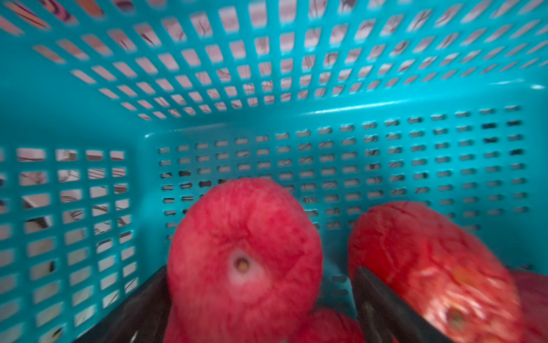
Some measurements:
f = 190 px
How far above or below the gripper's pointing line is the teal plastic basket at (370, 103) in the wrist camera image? Up: 6.6 cm
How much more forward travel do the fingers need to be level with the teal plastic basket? Around 7.2 cm
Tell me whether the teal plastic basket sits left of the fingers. No
